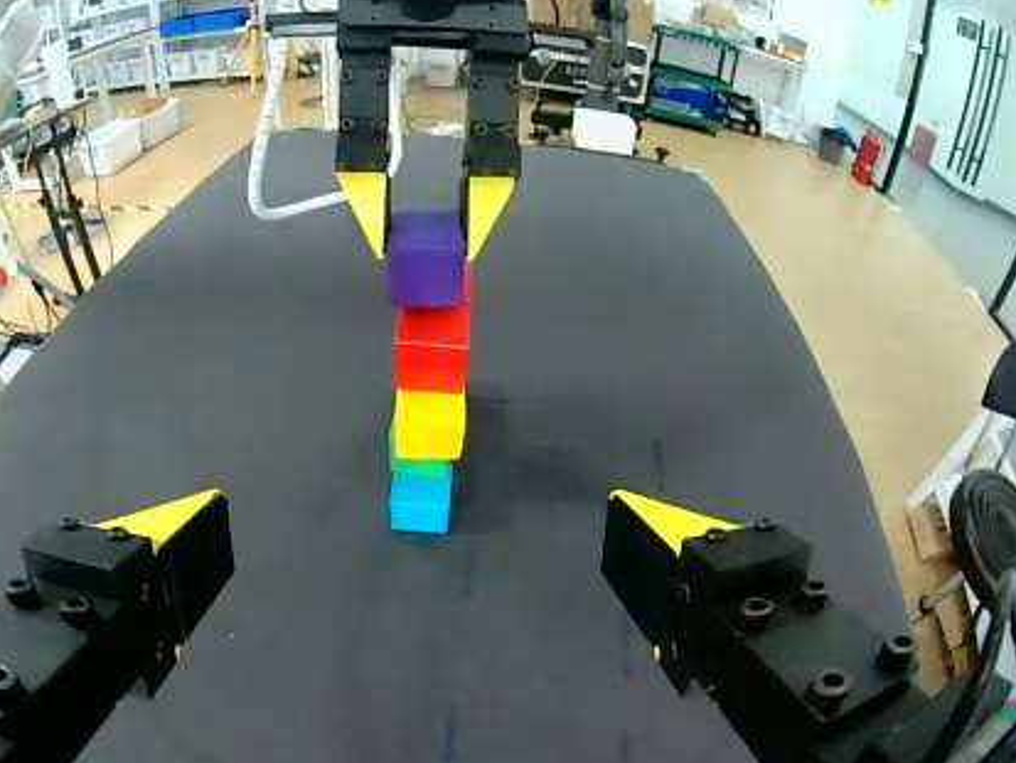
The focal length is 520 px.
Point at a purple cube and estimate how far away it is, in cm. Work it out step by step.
Location: (426, 257)
Edge pixels: (426, 210), (426, 308)
Apparent size = 308 - 210 = 98 px
Physical size ≈ 4.2 cm
Distance from the camera = focal length * physical size / apparent size = 520 * 4.2 / 98 = 22.3 cm
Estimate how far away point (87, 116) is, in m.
3.050
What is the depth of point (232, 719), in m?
0.173
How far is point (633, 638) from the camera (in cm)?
21.4
